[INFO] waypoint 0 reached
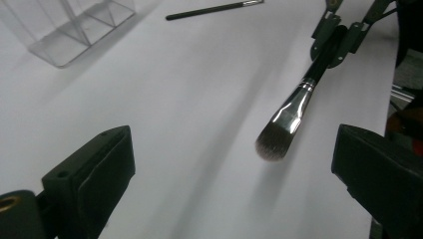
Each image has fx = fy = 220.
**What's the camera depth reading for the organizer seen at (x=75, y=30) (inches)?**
8.9

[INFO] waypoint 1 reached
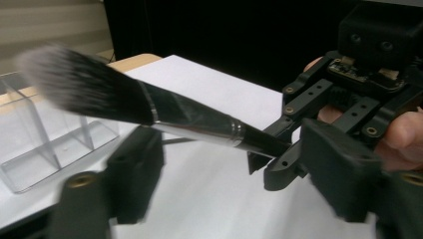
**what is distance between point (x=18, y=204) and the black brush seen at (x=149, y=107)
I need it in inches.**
9.9

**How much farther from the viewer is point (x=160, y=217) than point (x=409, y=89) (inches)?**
3.0

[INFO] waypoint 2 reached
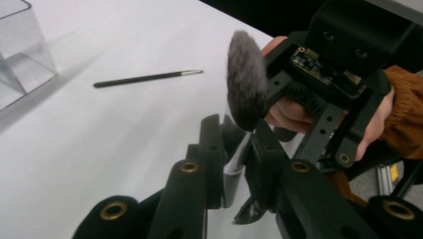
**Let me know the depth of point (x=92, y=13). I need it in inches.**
13.1

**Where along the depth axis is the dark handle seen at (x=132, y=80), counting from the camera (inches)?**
10.9

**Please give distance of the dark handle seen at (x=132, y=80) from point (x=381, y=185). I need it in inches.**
52.9

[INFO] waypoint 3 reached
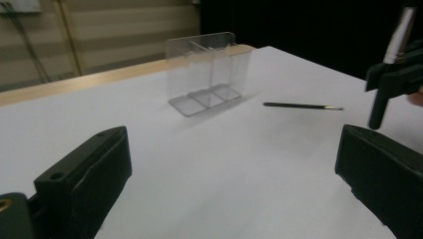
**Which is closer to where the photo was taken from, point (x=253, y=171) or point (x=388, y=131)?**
point (x=253, y=171)

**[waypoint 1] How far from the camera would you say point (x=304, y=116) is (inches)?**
6.3

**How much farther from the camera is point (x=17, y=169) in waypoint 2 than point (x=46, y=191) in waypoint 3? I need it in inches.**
5.4

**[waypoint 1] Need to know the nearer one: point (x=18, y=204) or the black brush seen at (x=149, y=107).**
black brush seen at (x=149, y=107)

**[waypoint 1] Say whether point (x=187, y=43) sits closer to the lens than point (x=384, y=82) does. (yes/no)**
no

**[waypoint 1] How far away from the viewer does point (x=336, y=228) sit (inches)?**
9.2

